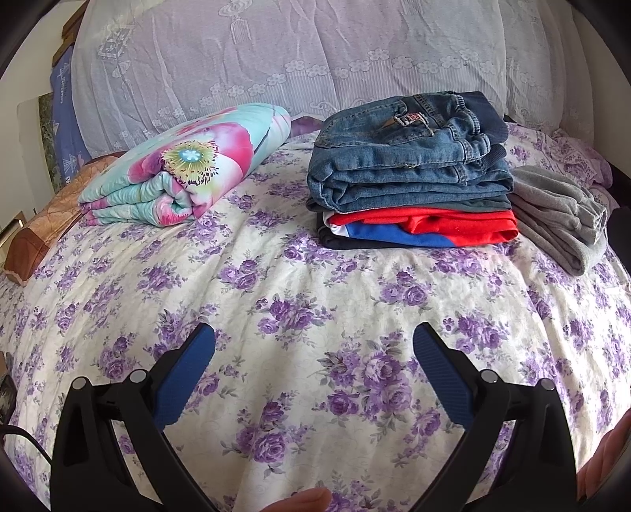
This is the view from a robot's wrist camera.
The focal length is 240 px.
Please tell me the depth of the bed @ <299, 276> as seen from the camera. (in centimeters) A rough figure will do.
23cm

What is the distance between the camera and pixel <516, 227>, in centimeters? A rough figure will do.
21cm

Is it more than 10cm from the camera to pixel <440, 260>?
yes

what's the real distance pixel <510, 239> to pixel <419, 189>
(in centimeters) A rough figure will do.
14cm

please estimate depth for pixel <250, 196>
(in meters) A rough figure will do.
0.38m

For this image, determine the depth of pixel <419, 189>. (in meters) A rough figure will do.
0.22m

